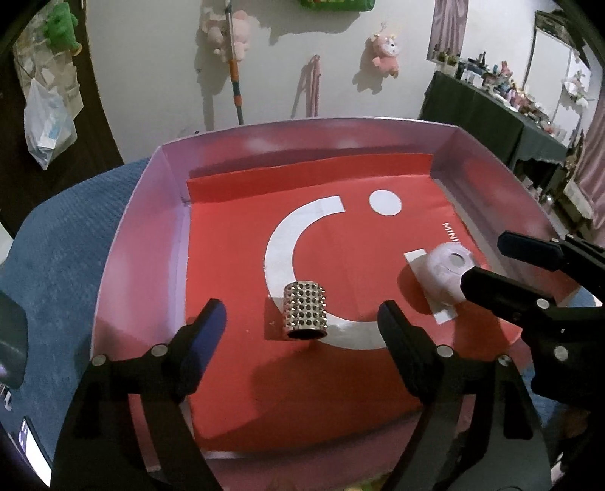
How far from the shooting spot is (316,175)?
21.1 centimetres

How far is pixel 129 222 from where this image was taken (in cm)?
11.1

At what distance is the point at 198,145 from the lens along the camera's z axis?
0.169m

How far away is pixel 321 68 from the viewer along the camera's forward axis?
0.911m

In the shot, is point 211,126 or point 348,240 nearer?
point 348,240

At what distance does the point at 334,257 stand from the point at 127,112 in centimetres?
125.4

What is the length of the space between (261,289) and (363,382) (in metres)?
0.091

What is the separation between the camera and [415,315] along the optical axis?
144 mm

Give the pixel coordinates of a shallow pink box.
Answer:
(124, 241)

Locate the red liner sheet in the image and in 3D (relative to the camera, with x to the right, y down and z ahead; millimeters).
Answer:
[234, 264], at (-49, 17, 168)

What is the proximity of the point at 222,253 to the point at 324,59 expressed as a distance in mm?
1145

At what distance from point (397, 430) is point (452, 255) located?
124mm

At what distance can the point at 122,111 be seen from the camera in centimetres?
76.8

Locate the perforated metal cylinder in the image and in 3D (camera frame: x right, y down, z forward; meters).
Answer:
(306, 315), at (0.003, 0.040, 0.120)

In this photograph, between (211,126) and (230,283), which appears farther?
(211,126)

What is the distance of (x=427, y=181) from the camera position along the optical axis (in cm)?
22.8

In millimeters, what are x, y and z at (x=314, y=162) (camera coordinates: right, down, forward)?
(13, -71, 202)

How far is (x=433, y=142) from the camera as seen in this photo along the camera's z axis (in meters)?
0.214

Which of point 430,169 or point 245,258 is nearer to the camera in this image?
point 245,258

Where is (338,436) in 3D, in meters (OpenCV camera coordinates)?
(0.021, 0.110, 0.096)
